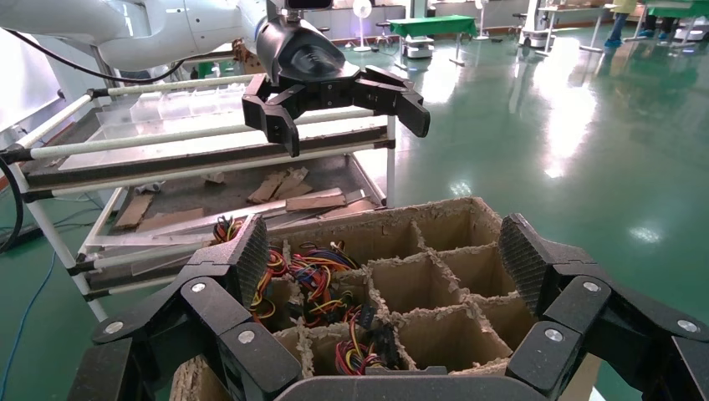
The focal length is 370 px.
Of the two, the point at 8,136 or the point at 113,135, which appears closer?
the point at 113,135

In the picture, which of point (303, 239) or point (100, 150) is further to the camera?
point (100, 150)

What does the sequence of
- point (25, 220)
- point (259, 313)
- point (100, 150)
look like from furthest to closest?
point (25, 220), point (100, 150), point (259, 313)

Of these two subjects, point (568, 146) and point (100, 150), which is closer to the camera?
point (100, 150)

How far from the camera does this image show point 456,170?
111.98 inches

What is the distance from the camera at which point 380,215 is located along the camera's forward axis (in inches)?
20.50

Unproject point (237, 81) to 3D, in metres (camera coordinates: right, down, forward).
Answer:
(-0.522, -0.536, 1.578)

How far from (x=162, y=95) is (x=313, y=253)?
1383 millimetres

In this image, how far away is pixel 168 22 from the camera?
1.649 ft

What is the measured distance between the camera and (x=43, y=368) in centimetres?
153.0

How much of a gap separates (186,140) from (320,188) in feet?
2.026

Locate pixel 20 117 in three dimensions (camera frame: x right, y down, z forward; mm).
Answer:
(-3003, -780, 3223)

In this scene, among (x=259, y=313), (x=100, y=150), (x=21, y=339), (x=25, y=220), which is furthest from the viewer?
(x=25, y=220)

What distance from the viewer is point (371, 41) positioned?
6988 mm

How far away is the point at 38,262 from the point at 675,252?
11.922ft

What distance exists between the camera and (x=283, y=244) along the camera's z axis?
19.67 inches

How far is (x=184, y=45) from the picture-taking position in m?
0.526

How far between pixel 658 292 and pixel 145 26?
7.351 ft

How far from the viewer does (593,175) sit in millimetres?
2701

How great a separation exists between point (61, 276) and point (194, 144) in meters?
1.586

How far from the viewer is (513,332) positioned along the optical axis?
42.8 centimetres

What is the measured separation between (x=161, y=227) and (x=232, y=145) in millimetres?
562

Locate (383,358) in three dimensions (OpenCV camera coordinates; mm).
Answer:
(26, 156, 367)
